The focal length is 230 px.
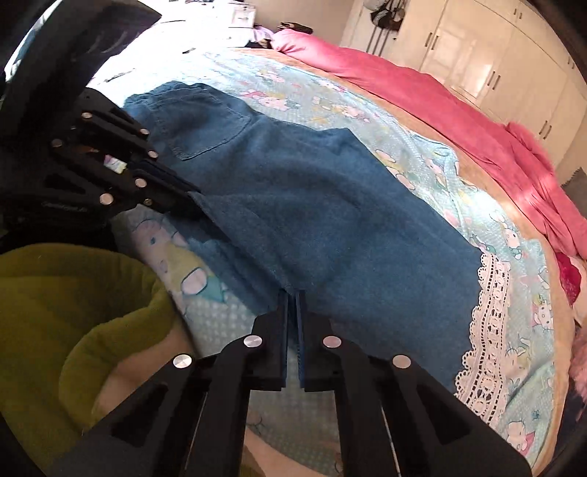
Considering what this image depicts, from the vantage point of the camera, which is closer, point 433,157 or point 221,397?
point 221,397

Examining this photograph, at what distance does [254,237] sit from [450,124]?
0.792 m

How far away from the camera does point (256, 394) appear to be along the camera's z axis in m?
0.127

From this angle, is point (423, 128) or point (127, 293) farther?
point (423, 128)

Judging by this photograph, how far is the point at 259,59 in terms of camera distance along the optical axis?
0.582 m

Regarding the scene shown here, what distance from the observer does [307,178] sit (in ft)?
0.602

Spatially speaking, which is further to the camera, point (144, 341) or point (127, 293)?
point (127, 293)

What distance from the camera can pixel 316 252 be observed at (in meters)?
0.150

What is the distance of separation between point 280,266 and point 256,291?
0.022 m

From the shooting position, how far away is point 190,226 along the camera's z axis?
157 mm

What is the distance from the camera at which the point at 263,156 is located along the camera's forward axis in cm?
19.8

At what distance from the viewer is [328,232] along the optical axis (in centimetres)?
16.1

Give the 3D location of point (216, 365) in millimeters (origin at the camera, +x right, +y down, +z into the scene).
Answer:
(-24, 40, 61)

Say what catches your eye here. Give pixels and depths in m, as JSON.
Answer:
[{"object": "pants", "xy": [312, 206], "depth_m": 0.171}]

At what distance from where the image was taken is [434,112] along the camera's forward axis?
552 millimetres

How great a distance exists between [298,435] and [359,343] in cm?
8.5

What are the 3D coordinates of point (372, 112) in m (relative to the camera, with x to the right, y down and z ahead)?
(0.182, -0.290, 0.422)

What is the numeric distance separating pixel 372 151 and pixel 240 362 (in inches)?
12.62
